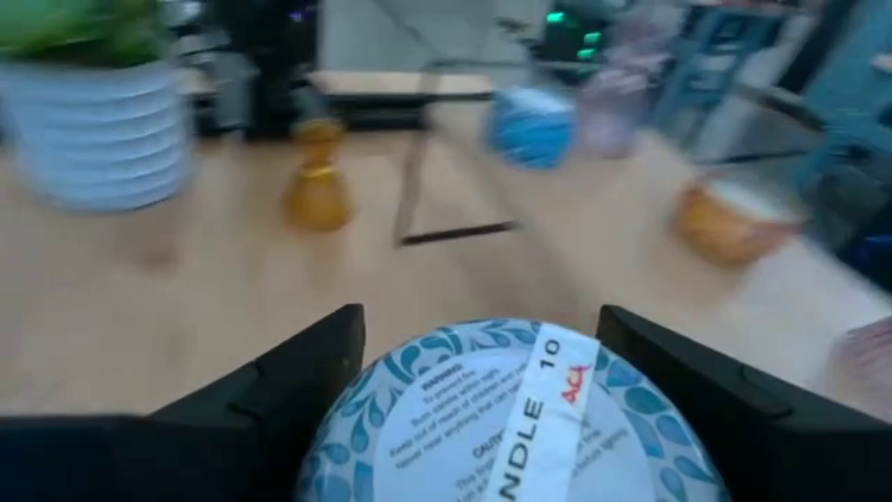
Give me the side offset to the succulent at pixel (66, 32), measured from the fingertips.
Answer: left: 28.5 centimetres
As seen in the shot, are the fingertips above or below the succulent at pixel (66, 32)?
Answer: below
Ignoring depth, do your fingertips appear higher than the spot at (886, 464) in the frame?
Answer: yes
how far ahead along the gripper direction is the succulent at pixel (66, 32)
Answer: 26.3 centimetres
